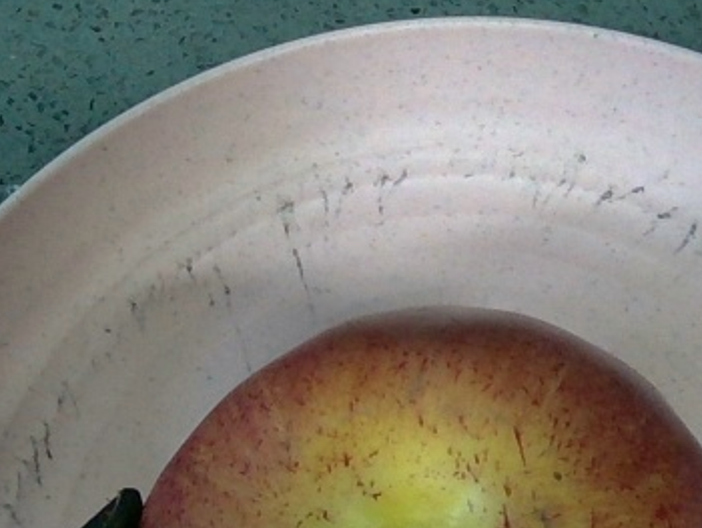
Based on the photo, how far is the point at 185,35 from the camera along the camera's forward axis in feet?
0.67

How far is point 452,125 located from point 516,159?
16 mm

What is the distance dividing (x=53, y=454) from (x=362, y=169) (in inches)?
3.33

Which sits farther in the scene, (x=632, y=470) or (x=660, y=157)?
(x=660, y=157)

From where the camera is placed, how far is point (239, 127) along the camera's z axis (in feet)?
0.55

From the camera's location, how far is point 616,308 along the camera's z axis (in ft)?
0.54

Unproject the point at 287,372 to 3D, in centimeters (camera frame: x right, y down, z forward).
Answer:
(-0.7, 1.2, 9.0)

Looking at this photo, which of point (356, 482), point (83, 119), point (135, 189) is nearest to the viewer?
point (356, 482)

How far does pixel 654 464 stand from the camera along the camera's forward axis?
0.08 meters

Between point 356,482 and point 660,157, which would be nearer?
point 356,482

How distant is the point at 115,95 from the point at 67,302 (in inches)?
2.50

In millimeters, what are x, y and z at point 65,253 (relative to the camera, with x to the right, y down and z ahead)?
(-54, -2, 154)

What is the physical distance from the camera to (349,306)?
0.17 m

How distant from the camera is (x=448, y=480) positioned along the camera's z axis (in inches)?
3.04

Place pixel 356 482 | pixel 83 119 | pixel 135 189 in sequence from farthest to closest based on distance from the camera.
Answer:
pixel 83 119 > pixel 135 189 > pixel 356 482

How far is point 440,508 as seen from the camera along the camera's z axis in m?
0.08

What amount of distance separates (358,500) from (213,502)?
0.053ft

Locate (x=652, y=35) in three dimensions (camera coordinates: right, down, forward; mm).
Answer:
(76, -57, 206)

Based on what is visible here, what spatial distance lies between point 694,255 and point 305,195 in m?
0.08

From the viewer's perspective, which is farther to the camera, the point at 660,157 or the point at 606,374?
the point at 660,157

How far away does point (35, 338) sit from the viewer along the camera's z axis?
0.15 metres

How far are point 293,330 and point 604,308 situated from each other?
64 millimetres

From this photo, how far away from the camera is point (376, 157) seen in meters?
0.17
